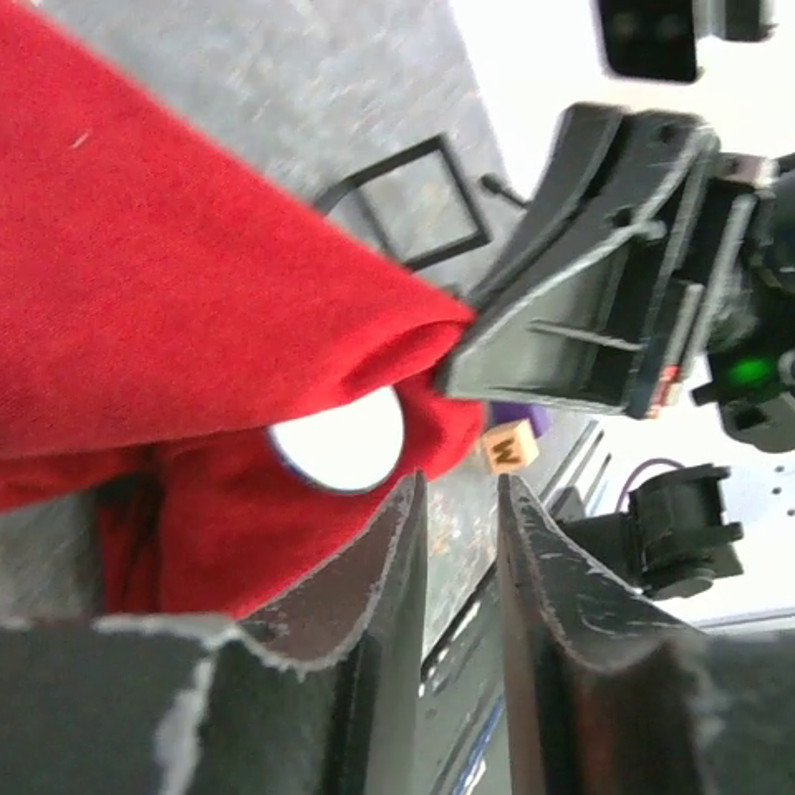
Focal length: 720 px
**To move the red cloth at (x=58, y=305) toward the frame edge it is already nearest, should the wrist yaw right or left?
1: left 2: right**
2

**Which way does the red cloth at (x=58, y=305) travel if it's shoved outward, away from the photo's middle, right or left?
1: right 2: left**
2

